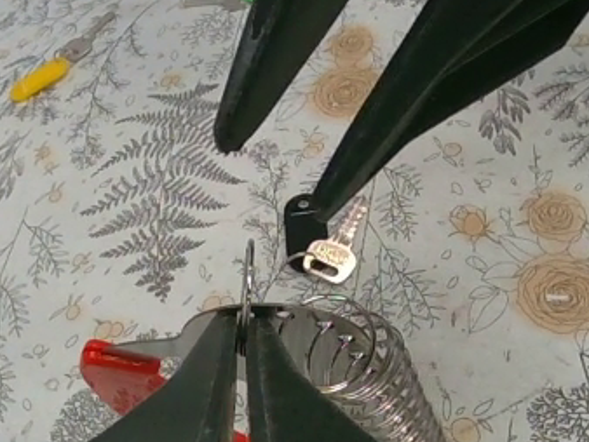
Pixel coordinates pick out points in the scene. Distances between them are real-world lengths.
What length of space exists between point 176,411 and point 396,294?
238 millimetres

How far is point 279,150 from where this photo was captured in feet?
1.275

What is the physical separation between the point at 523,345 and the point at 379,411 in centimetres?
14.5

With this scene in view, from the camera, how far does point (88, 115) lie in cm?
44.4

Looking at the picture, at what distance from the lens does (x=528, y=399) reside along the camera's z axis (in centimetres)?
28.0

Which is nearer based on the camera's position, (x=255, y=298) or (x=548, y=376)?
(x=548, y=376)

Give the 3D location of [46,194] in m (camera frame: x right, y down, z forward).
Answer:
(-0.154, -0.017, 0.411)

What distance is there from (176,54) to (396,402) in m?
0.343

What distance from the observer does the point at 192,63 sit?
1.477 feet

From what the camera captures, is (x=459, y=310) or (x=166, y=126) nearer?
(x=459, y=310)

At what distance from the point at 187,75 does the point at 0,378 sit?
0.725 ft

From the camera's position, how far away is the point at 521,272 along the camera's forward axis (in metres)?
0.313

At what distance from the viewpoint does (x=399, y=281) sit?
324 mm

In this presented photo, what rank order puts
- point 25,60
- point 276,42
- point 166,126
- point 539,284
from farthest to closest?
point 25,60, point 166,126, point 539,284, point 276,42

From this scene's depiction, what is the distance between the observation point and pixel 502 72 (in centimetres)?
16.0

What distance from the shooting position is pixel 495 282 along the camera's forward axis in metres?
0.312

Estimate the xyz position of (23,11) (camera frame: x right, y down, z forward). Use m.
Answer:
(-0.218, -0.169, 0.537)

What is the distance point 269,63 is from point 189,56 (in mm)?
331

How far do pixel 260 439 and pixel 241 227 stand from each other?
0.283 m

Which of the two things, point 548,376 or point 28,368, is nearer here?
point 548,376

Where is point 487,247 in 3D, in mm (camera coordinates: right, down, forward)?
(90, 13, 324)

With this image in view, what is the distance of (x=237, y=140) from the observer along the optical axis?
0.496ft

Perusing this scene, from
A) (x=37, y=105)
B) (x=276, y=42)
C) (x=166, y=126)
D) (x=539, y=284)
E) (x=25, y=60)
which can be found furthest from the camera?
(x=25, y=60)
